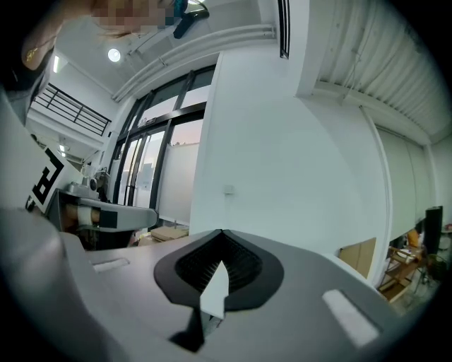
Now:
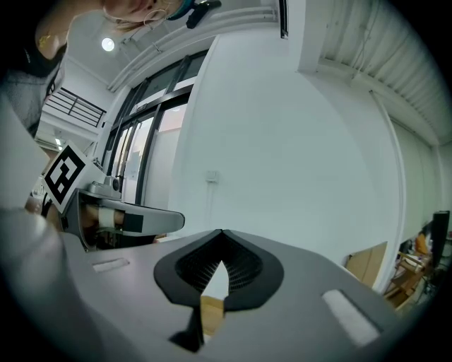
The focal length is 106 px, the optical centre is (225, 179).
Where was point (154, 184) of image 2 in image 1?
[168, 195]
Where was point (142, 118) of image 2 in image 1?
[152, 131]
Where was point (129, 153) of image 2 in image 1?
[140, 164]
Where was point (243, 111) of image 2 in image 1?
[251, 136]
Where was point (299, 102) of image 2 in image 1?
[296, 128]
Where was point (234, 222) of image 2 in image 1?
[247, 225]
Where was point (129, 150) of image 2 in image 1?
[140, 161]
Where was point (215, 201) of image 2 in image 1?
[231, 209]
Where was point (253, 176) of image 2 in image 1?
[261, 189]
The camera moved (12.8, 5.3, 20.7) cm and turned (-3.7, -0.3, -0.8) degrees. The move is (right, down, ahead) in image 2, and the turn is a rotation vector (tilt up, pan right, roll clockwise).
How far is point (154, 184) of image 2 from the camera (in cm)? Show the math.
Same point in image 1: (168, 195)
Lens distortion: too large to triangulate
Depth by eye ≈ 134.2 cm
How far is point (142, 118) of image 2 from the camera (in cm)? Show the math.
Same point in image 1: (152, 131)
Lens distortion: too large to triangulate
Depth by eye ≈ 165.5 cm
